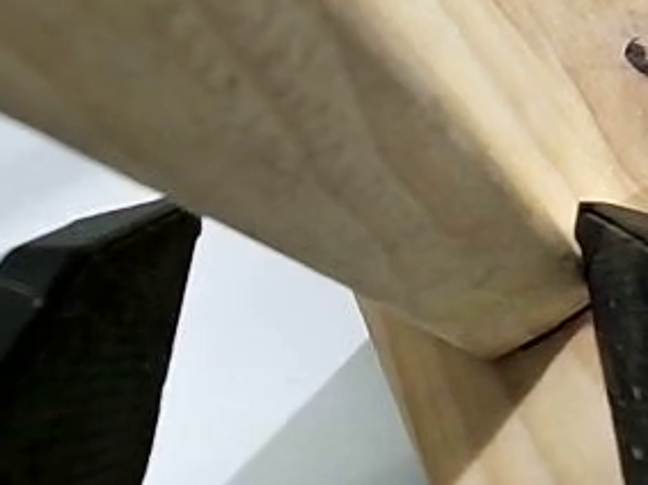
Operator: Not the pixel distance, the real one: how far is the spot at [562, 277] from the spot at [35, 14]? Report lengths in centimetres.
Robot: 8
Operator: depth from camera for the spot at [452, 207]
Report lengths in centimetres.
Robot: 8
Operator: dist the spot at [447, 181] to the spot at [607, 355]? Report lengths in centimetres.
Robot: 4
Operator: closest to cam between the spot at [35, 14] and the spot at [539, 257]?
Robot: spot at [35, 14]
